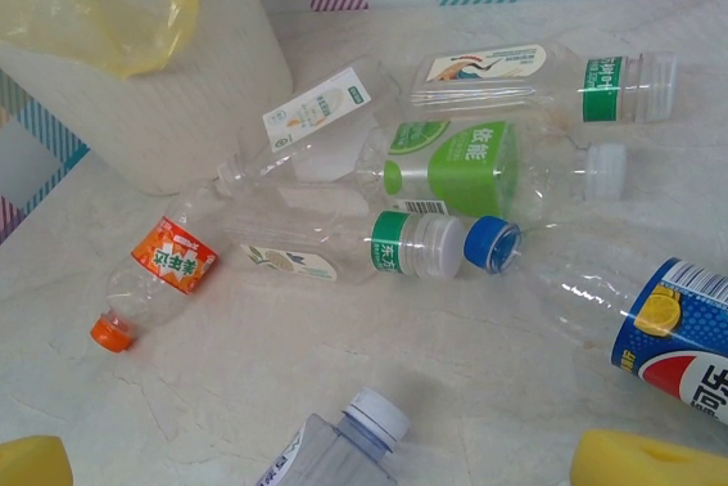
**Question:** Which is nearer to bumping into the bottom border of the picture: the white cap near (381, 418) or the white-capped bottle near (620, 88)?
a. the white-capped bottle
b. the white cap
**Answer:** b. the white cap

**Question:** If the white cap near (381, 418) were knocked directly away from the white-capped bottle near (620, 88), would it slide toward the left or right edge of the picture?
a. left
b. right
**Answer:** a. left

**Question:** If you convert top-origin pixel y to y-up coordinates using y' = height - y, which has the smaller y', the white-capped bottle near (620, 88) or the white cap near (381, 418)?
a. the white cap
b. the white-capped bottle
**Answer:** a. the white cap

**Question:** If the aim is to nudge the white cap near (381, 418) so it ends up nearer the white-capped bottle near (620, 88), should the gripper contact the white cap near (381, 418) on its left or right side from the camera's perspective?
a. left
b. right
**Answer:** a. left

